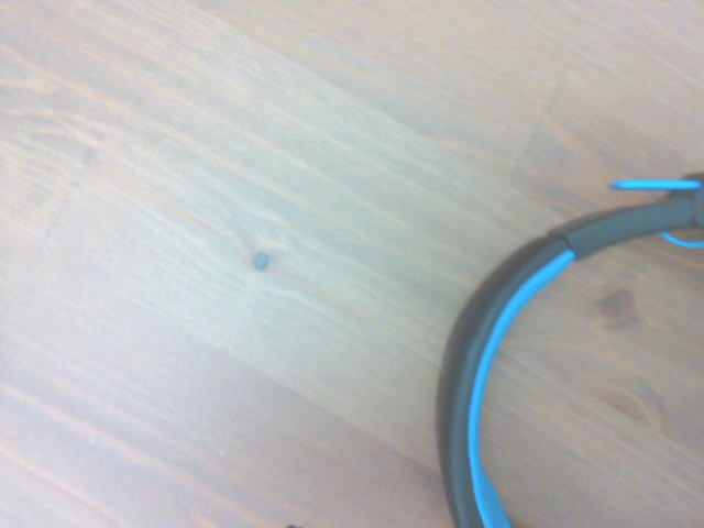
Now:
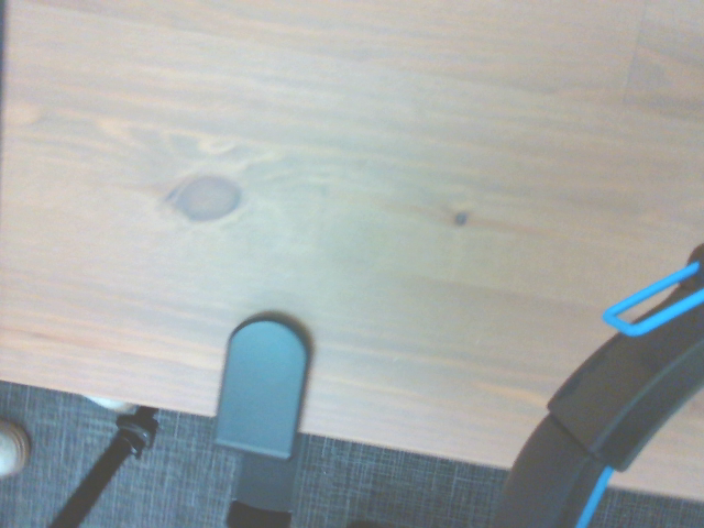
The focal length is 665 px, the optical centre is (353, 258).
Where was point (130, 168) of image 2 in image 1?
out of view
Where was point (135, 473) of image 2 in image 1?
out of view
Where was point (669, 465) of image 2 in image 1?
out of view
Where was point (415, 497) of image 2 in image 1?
out of view
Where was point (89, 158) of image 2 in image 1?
out of view
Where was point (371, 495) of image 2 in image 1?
out of view
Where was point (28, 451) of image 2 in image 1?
out of view
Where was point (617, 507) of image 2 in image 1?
out of view
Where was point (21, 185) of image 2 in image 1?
out of view
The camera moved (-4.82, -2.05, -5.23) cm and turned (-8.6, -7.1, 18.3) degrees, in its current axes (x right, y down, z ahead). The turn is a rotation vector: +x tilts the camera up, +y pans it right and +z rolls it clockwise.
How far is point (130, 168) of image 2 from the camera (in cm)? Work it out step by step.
In image 1: out of view, so can't triangulate
Depth ≈ 41.7 cm
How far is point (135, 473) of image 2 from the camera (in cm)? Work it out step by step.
In image 1: out of view, so can't triangulate
Depth ≈ 112.4 cm
